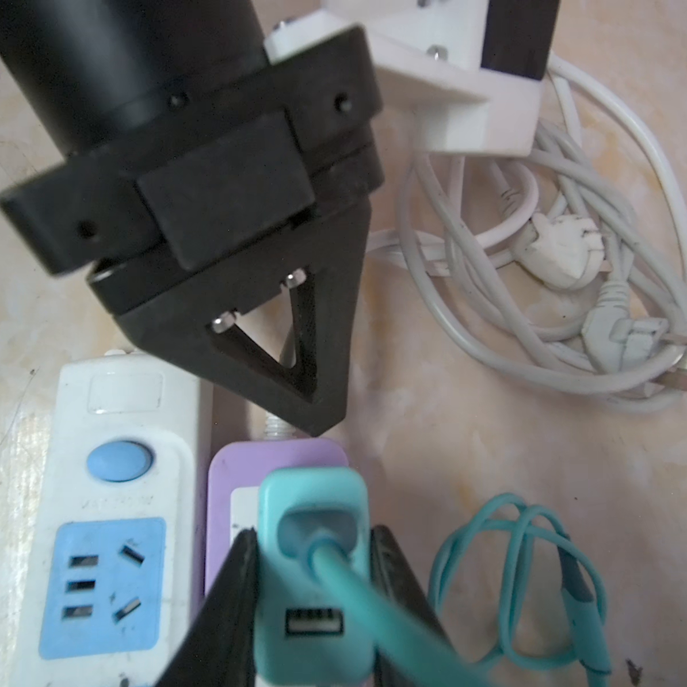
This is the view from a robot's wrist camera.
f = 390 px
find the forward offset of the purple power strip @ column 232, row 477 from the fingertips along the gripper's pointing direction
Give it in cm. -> In the pointing direction, the distance still to close between the jaws and the purple power strip @ column 232, row 477 is 3.6 cm.
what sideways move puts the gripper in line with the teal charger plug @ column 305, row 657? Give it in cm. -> The sideways correction needed to align the end effector with the teal charger plug @ column 305, row 657 is 0.1 cm to the left.
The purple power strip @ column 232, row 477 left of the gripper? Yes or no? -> Yes.
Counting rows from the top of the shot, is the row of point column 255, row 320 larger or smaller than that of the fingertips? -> The row number is smaller for point column 255, row 320.
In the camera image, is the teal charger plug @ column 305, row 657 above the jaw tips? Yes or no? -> No.
